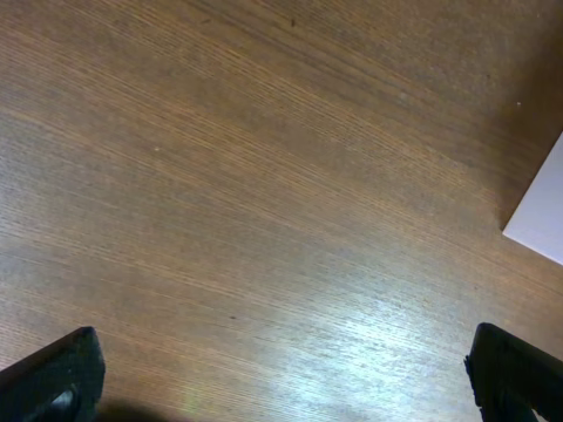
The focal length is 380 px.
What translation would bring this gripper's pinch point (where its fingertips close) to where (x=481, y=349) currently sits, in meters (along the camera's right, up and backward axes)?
(0.047, 0.001, 0.006)

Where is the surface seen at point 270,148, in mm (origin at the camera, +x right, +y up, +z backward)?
(-8, 45, -271)

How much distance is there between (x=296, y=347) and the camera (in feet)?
1.063

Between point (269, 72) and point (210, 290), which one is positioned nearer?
point (269, 72)

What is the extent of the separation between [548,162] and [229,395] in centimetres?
33.3

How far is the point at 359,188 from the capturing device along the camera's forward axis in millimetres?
291

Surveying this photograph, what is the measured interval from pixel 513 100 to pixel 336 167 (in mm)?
151

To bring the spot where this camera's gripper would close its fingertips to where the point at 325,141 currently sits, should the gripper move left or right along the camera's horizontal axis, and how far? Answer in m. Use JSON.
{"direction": "right", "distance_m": 0.031}

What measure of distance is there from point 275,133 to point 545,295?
305mm

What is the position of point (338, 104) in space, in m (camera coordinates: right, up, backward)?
(0.040, 0.075, -0.270)

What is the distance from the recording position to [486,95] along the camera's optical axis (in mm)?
287

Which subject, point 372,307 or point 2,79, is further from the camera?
point 372,307

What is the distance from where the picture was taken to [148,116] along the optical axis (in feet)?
0.825

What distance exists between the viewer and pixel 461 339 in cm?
35.4

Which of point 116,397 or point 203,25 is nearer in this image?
point 203,25

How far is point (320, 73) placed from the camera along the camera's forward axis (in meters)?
0.261

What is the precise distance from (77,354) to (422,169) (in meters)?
0.270

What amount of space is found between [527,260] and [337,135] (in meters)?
0.219

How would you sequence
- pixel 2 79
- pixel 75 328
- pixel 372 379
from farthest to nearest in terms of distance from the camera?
1. pixel 372 379
2. pixel 75 328
3. pixel 2 79

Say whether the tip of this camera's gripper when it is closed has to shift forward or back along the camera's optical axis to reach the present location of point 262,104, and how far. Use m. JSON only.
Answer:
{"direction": "forward", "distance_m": 0.166}

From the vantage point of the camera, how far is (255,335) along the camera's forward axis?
31.4 cm

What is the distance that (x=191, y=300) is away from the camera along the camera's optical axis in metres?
0.295

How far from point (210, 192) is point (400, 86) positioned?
0.516 feet

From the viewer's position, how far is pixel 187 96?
9.91 inches

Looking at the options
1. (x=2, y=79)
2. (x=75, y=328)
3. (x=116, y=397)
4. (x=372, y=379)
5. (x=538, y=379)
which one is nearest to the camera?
(x=538, y=379)

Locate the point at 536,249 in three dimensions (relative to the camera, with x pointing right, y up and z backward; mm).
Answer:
(201, -30, -293)

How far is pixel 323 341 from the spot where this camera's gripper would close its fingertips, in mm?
247
